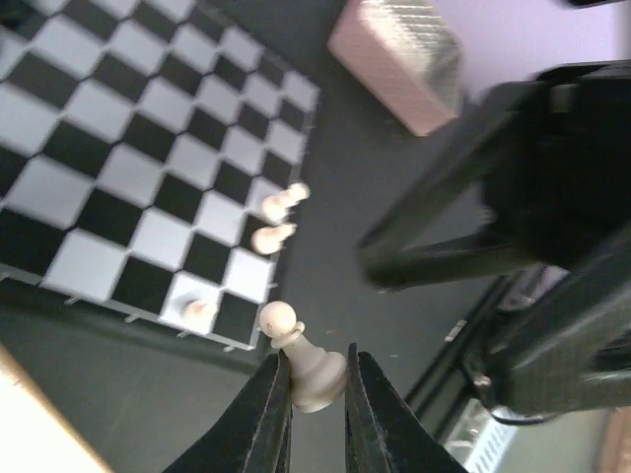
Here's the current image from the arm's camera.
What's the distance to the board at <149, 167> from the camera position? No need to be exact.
25 cm
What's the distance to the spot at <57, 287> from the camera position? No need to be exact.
20 cm
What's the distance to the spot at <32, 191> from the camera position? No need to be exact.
21 cm
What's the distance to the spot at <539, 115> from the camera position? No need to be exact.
12 cm
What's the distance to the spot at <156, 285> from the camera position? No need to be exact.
23 cm
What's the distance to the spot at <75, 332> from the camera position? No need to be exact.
21 cm
